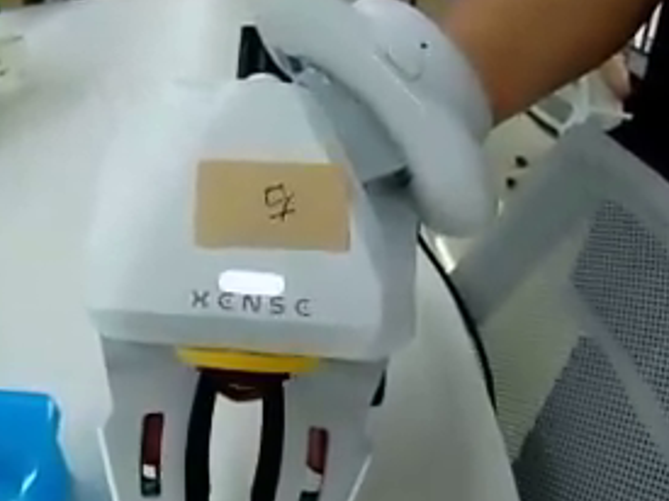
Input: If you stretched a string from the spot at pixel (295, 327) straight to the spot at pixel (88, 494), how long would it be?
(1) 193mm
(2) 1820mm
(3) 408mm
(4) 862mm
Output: 1
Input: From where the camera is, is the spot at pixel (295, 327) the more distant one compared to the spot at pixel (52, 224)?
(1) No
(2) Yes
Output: 1
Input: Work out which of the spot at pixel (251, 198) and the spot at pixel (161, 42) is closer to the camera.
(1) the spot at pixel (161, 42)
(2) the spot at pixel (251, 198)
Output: 2
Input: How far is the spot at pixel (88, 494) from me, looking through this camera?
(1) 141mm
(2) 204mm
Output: 2
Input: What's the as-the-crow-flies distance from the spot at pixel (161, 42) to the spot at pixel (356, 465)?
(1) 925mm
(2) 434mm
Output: 1
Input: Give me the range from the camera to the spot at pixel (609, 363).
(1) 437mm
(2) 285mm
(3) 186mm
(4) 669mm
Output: 2
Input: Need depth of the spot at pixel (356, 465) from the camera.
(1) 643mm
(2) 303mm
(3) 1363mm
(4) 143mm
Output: 4
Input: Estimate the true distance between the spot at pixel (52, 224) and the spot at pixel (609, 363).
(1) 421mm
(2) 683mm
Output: 1
